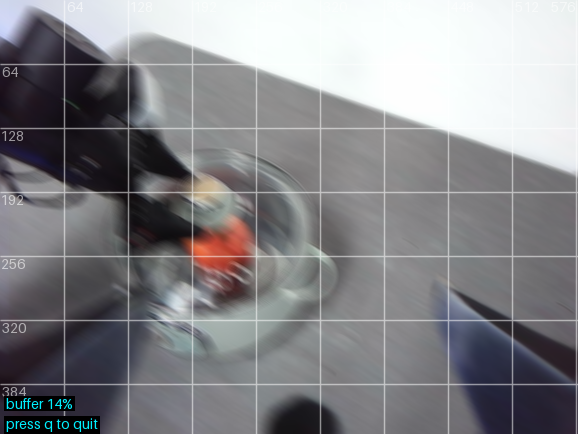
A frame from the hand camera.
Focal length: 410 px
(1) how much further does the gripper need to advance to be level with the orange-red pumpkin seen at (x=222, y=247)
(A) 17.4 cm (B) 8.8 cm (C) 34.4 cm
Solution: (C) 34.4 cm
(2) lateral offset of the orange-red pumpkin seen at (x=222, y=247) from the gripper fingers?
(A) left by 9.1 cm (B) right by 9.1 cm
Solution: (A) left by 9.1 cm
